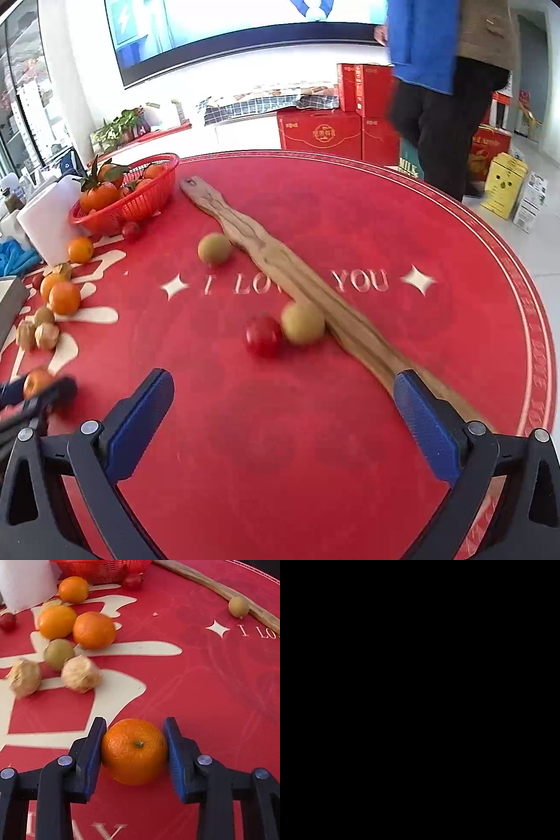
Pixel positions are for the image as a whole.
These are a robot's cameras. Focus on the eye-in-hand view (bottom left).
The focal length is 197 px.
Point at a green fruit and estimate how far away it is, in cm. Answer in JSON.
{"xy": [58, 654], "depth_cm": 14.1}
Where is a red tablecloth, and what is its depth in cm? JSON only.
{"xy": [203, 712], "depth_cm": 13.6}
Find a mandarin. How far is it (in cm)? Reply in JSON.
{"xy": [134, 751], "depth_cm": 9.0}
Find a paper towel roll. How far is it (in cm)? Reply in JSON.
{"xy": [20, 564], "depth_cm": 17.4}
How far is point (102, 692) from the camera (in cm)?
14.7
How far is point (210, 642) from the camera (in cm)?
18.0
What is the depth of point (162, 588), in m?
0.242
